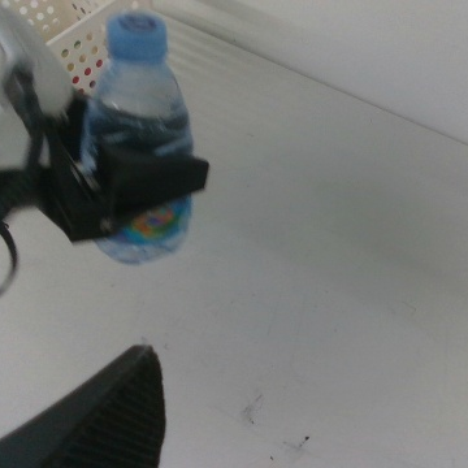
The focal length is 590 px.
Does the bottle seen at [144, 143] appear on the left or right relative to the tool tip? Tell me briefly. Left, judging by the image.
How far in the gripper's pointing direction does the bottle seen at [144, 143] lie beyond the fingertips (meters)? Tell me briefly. 0.221 m forward.
